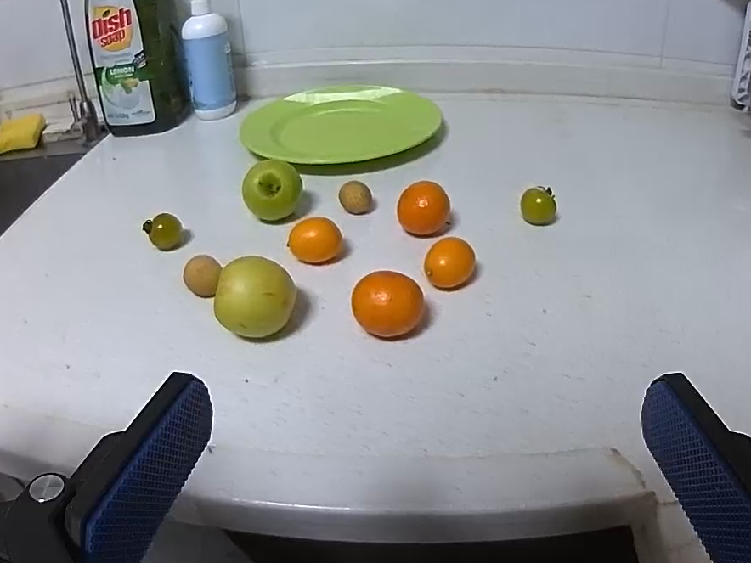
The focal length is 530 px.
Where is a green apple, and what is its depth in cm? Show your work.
Location: (271, 189)
Edges: (258, 218), (283, 161)
Size in pixels = √((283 - 258)² + (218 - 161)²) = 62 px
True size ≈ 4.9 cm
Depth = focal length · true size / size in pixels = 530 · 4.9 / 62 = 41.9 cm
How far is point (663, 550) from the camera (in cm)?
18.8
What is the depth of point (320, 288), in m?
0.350
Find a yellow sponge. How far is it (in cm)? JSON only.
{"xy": [20, 132], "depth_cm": 62.0}
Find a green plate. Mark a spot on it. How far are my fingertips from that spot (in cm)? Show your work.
Where the fingertips would meet: pixel (430, 363), depth ≈ 12.9 cm
Green plate: pixel (346, 124), depth ≈ 58.9 cm
Ahead = object depth - fingertip depth = 58.9 - 12.9 = 46.0 cm
Right of the fingertips ≈ -9.3 cm
Down from the fingertips ≈ -14.5 cm
Distance = √(ahead² + right² + down²) = √(46.0² + (-9.3)² + (-14.5)²) = 49.1 cm
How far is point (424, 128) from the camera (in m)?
0.541
